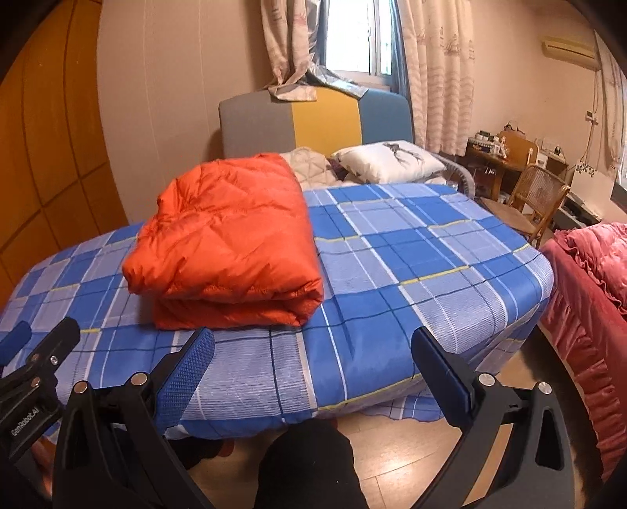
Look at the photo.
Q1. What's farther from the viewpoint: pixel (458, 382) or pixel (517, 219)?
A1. pixel (517, 219)

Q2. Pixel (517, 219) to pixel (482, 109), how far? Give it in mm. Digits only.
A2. 1254

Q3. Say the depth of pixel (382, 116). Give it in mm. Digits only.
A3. 1196

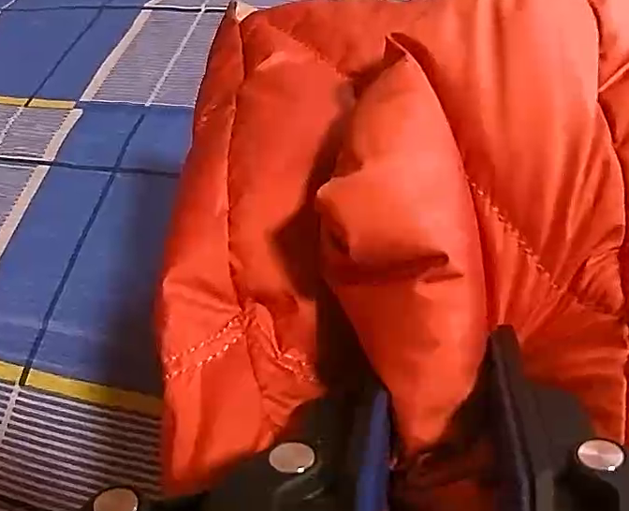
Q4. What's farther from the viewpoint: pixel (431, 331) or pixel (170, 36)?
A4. pixel (170, 36)

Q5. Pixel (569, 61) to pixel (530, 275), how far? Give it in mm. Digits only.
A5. 47

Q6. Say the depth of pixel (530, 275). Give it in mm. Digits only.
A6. 116

